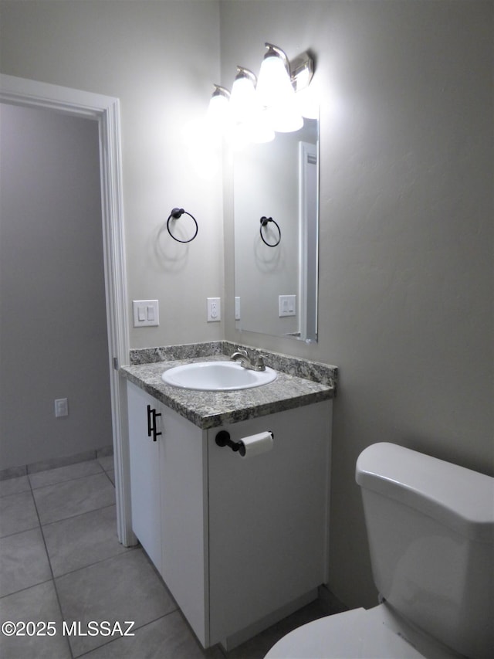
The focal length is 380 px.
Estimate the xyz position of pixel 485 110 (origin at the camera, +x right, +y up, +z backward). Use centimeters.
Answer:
(55, 50, -88)

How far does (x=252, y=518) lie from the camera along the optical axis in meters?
1.21

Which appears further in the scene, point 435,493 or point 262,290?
point 262,290

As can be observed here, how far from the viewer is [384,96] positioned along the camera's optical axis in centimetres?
111

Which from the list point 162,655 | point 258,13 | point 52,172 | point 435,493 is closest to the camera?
point 435,493

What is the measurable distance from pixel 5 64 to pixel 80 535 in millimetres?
2017

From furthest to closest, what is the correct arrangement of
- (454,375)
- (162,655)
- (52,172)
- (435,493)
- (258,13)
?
(52,172) > (258,13) > (162,655) > (454,375) > (435,493)

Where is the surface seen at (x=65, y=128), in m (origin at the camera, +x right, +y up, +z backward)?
(-1.13, 1.25, -2.38)

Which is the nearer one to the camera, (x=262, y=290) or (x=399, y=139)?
(x=399, y=139)

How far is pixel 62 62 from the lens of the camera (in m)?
1.48

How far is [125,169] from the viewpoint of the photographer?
5.34 feet

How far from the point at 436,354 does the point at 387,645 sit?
68 centimetres

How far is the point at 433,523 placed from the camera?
2.68 ft

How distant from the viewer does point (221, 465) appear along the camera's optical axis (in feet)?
3.70

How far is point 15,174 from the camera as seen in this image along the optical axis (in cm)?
226

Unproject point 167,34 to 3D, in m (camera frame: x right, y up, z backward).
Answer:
(-0.35, 1.31, -1.69)

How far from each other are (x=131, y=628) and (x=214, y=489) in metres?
0.70

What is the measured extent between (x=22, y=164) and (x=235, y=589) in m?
2.46

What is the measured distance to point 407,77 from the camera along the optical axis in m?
1.04

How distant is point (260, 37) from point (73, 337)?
1981mm

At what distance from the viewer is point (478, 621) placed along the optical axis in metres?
0.78

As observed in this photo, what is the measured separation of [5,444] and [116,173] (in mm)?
1833

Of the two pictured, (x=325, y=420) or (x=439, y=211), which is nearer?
(x=439, y=211)
